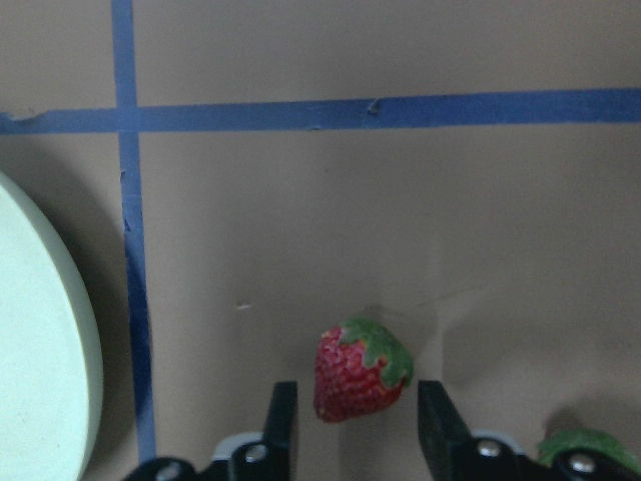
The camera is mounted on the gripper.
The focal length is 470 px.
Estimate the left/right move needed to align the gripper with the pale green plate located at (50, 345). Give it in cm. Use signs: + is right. -13.2
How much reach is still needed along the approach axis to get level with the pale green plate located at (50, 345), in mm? 43
